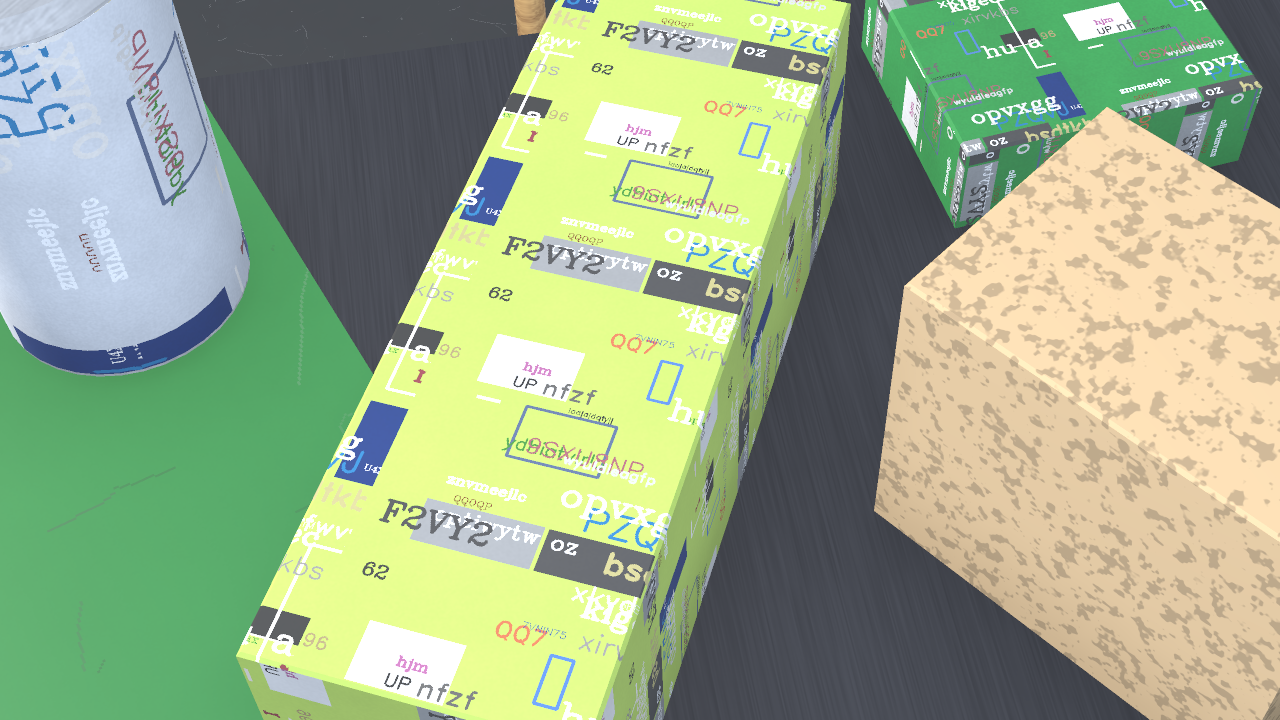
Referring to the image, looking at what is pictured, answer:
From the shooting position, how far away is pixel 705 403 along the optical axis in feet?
1.249

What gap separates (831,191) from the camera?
19.65 inches

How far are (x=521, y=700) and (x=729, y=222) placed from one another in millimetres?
124

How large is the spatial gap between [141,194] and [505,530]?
13.4cm

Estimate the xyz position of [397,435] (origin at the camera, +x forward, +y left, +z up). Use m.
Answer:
(0.378, 0.050, -0.016)

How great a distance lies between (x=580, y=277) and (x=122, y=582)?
13.8 cm

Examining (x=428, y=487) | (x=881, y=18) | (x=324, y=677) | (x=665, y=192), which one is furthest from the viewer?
(x=881, y=18)

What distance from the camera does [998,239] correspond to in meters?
0.383

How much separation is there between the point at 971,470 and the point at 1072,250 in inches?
2.14

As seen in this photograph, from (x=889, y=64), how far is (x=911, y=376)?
0.501ft

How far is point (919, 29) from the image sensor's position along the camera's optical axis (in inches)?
19.89

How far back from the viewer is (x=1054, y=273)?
1.238 ft

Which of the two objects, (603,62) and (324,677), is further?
(603,62)

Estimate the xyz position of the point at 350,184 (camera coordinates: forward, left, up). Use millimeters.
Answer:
(517, 82, 49)

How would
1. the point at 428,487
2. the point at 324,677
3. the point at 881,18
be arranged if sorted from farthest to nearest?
the point at 881,18, the point at 428,487, the point at 324,677

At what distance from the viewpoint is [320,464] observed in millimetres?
460

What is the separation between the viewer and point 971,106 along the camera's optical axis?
19.17 inches

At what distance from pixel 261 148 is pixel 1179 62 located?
257mm

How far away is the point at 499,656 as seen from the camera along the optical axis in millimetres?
347

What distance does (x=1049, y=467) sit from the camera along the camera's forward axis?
0.379 meters

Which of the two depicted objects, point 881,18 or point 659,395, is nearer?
point 659,395

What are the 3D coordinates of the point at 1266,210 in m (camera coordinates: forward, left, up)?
(0.386, -0.132, 0.031)

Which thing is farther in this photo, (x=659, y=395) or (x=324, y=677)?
(x=659, y=395)
